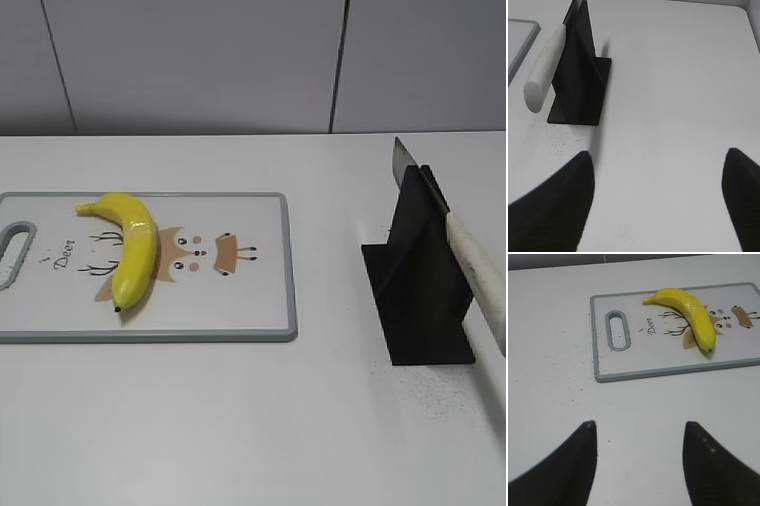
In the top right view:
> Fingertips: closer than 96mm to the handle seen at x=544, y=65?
nope
